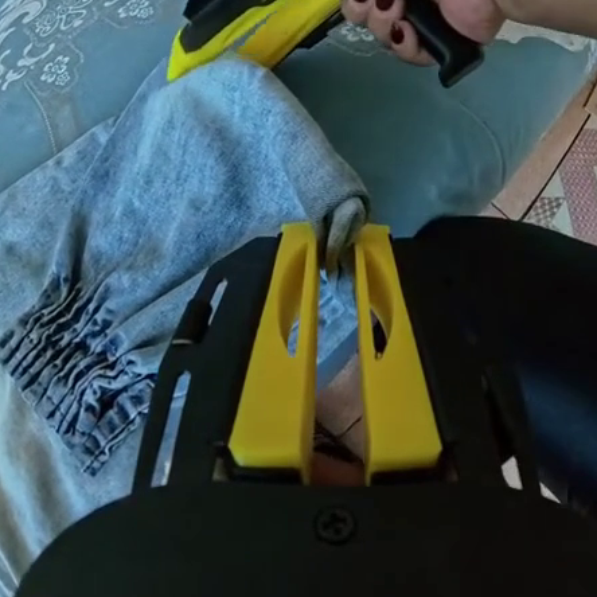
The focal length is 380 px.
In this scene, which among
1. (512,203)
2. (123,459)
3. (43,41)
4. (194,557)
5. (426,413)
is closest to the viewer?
(194,557)

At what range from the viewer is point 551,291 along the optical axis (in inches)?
9.20

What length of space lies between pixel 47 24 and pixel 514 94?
69.1cm

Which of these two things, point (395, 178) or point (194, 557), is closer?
point (194, 557)

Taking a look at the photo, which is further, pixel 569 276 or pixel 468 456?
pixel 569 276

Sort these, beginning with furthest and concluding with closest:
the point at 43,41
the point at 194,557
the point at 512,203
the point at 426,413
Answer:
the point at 512,203 → the point at 43,41 → the point at 426,413 → the point at 194,557

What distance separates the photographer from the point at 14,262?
33.9cm

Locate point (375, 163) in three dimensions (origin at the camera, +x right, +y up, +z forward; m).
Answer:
(0.067, 0.118, 0.311)

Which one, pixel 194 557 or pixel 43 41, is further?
pixel 43 41

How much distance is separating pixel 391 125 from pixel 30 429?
17.85 inches

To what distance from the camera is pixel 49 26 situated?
42.5 cm

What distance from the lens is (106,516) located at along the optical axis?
54mm

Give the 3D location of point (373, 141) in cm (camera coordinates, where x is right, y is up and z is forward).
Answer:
(6.6, 14.0, 31.6)

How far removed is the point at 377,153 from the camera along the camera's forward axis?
1.027 ft

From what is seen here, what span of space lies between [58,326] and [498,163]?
1.424ft

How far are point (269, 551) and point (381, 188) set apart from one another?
29.7 centimetres

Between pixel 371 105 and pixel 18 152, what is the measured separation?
438 mm

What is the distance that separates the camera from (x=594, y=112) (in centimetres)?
101.6

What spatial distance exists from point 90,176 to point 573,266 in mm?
430

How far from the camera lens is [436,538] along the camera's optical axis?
0.049 meters

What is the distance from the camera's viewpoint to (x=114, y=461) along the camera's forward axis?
11.58 inches

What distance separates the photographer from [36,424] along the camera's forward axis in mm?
311

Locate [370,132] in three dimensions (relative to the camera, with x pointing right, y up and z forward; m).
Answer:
(0.065, 0.151, 0.317)
